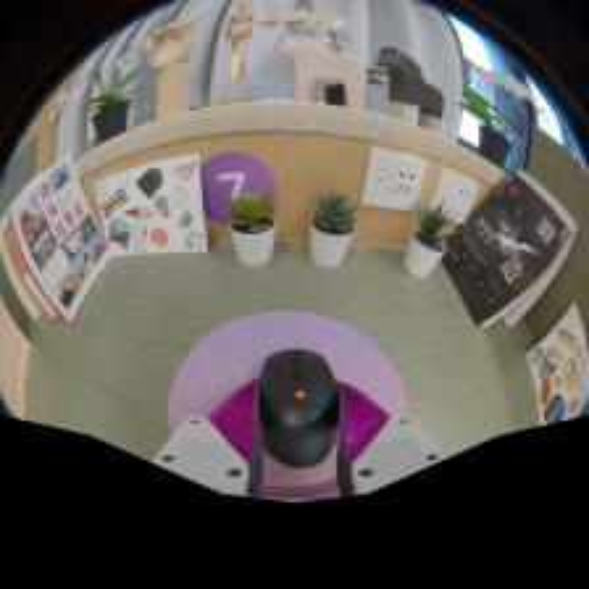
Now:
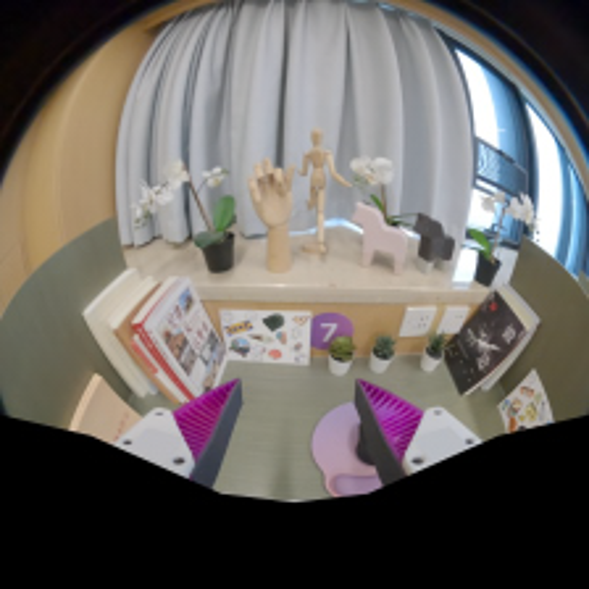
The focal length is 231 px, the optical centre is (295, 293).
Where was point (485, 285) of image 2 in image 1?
[495, 164]
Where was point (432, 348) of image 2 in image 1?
[425, 230]
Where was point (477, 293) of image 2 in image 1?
[487, 166]
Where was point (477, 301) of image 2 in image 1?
[488, 179]
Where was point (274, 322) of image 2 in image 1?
[151, 182]
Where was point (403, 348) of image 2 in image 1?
[373, 236]
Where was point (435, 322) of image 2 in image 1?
[426, 188]
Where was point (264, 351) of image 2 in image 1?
[145, 233]
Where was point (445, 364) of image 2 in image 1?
[446, 272]
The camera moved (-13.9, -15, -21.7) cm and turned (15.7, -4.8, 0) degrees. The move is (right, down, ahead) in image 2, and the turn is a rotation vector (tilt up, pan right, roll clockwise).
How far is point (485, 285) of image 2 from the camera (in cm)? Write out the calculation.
In image 1: (495, 164)
Lens distortion: too large to triangulate
Depth ≈ 48.4 cm
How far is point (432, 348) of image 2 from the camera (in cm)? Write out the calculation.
In image 1: (425, 230)
Lens distortion: too large to triangulate
Depth ≈ 50.4 cm
